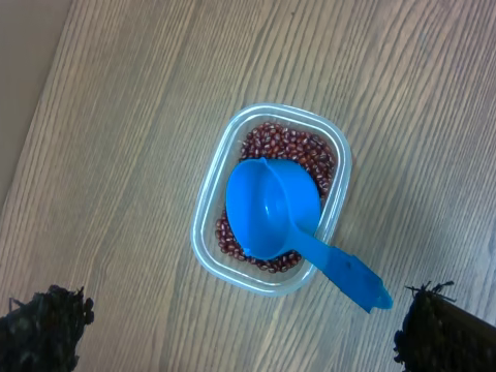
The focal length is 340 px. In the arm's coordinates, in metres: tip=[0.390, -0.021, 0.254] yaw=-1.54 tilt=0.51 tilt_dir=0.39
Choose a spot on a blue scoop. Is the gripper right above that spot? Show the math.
Blue scoop: at (273, 199)
Going straight down, the gripper lands at: (290, 240)
Gap right in the image ~ -0.019 m
Gap up in the image ~ 0.031 m
Image right, in the arm's axes = (cos(yaw), sin(yaw)) = (cos(-1.54), sin(-1.54)) = (0.031, -1.000)
Image up, in the arm's axes = (-sin(yaw), cos(yaw)) = (1.000, 0.031)
Move = gap right * image right + gap up * image up = -0.019 * (0.031, -1.000) + 0.031 * (1.000, 0.031) = (0.030, 0.020) m
Target = tip + move = (0.390, -0.021) + (0.030, 0.020) = (0.420, -0.001) m
Distance to move = sqrt(0.030**2 + 0.020**2) = 0.036 m
Lined up (within 0.02 m)? 0.036 >= 0.02, so no
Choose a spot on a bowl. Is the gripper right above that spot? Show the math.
Bowl: at (279, 283)
Going straight down, the gripper lands at: (290, 240)
Gap right in the image ~ -0.011 m
Gap up in the image ~ -0.041 m
Image right, in the arm's axes = (cos(yaw), sin(yaw)) = (cos(-1.54), sin(-1.54)) = (0.031, -1.000)
Image up, in the arm's axes = (-sin(yaw), cos(yaw)) = (1.000, 0.031)
Move = gap right * image right + gap up * image up = -0.011 * (0.031, -1.000) + (-0.041) * (1.000, 0.031) = (-0.041, 0.010) m
Target = tip + move = (0.390, -0.021) + (-0.041, 0.010) = (0.349, -0.011) m
Distance to move = sqrt((-0.041)**2 + 0.010**2) = 0.042 m
Lined up (within 0.02 m)? 0.042 >= 0.02, so no
